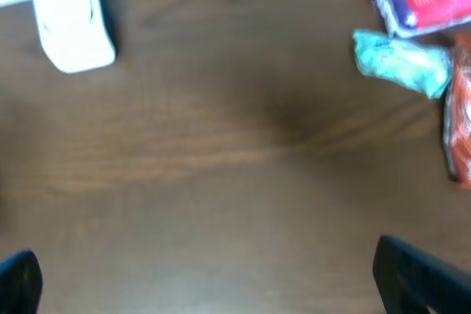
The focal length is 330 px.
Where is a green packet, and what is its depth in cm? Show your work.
Position in the image: (392, 59)
Opposite edges: (396, 81), (406, 40)
Size in pixels = √((406 - 396)² + (81 - 40)²) = 42 px
Actual size ≈ 5.0 cm
Distance from the camera = focal length · actual size / size in pixels = 330 · 5.0 / 42 = 39.3 cm
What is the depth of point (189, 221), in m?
0.405
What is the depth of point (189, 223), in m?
0.404
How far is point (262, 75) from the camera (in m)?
0.453
